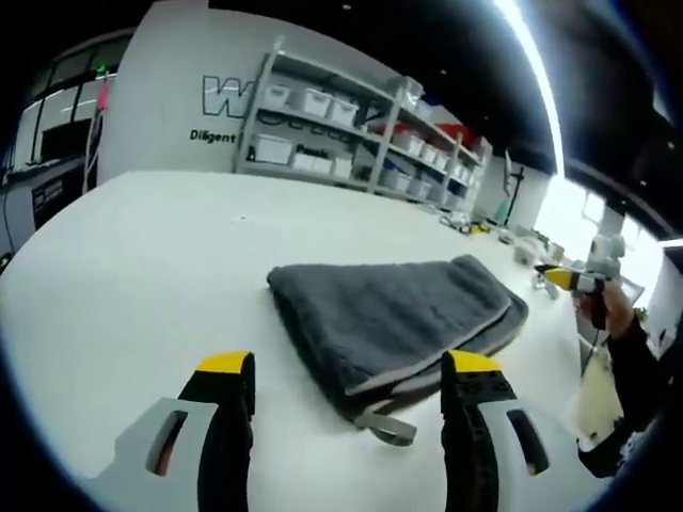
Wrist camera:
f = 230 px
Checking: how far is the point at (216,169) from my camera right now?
I'd say 2.113 m.
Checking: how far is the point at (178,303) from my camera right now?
I'd say 0.161 m.
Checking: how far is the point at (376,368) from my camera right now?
I'd say 0.122 m.
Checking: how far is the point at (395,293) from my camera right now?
I'd say 0.230 m.
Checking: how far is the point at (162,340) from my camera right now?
I'd say 0.121 m.
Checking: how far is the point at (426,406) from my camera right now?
I'd say 0.137 m.
